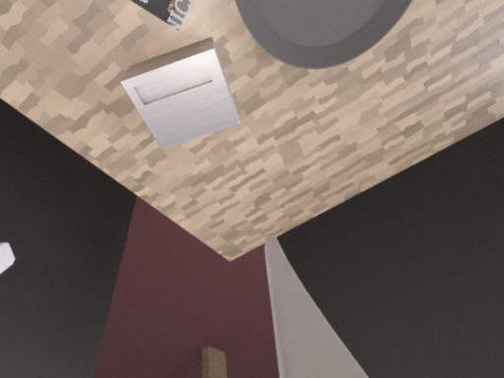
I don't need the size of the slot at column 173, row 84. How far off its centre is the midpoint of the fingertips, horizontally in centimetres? 2.2
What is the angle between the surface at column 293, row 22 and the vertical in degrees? 90
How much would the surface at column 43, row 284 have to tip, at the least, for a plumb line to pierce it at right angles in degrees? 90
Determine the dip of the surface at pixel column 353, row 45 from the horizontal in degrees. 37
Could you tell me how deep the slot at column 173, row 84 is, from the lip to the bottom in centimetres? 0.6
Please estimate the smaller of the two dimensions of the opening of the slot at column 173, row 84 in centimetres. 1.8
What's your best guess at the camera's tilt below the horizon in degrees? 48
